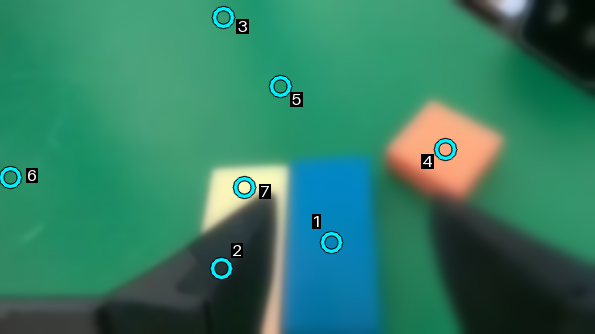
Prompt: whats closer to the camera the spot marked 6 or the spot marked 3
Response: The spot marked 6

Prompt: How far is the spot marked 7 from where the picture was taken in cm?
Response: 14.9 cm

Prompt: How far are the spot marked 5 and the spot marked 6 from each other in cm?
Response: 12.7 cm

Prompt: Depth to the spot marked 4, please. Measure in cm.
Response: 14.4 cm

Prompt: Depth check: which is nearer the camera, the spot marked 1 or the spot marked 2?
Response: The spot marked 2

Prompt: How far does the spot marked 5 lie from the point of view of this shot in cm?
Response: 19.4 cm

